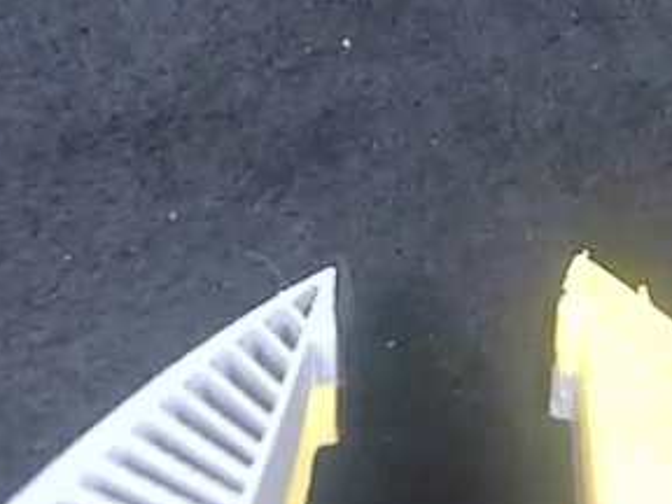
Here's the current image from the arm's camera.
Please compute the straight-line distance between the surface at column 82, row 89 and the surface at column 346, row 22.
about 37 millimeters
Please compute the straight-line distance between the surface at column 330, row 241 and the surface at column 381, row 220.
about 8 millimeters
Please compute the straight-line distance between the surface at column 311, row 395 and the surface at column 472, row 162.
about 50 millimeters
What depth would a depth sensor at the camera report for the surface at column 150, row 351?
about 153 millimeters
depth of the surface at column 82, row 89
about 148 millimeters
Say the depth of the surface at column 472, row 162.
about 152 millimeters
